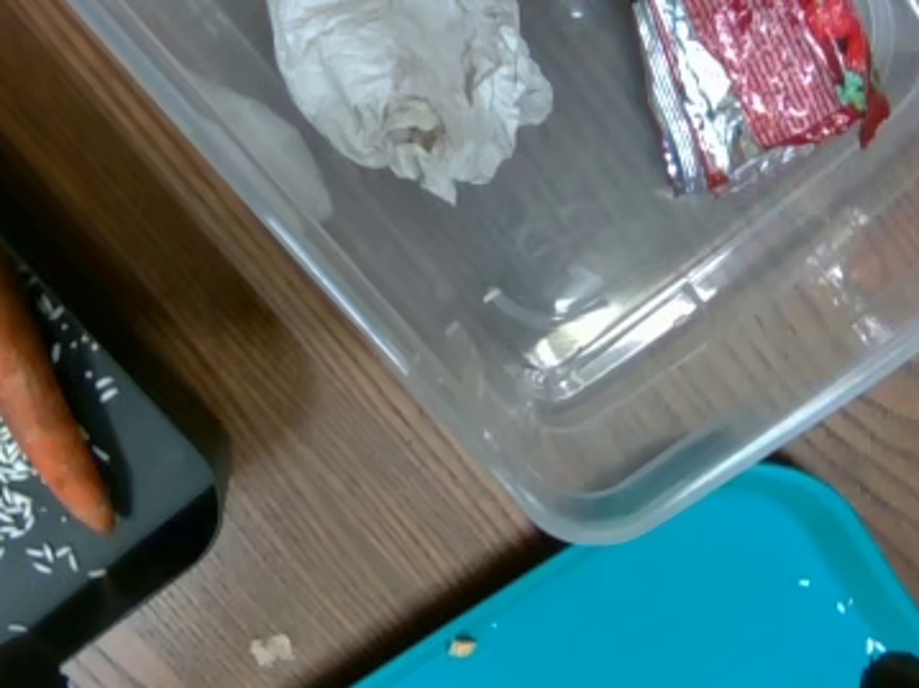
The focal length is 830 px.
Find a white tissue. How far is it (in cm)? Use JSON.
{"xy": [418, 83], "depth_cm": 20.9}
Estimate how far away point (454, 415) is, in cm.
18.4
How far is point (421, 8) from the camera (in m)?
0.210
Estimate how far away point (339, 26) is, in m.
0.210
